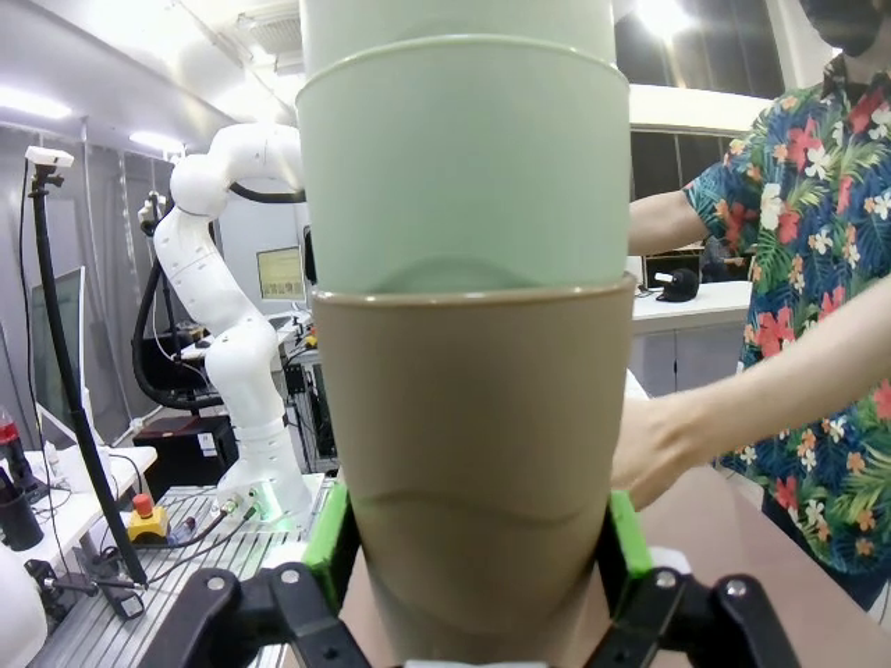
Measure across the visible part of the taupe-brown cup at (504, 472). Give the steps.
Physical size ≈ 6.1 cm
Edge pixels: (347, 481), (610, 466)
Apparent size = √((610 − 347)² + (481 − 466)²) = 263 px
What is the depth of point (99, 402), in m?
3.310
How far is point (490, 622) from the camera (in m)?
0.110
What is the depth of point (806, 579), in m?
0.419
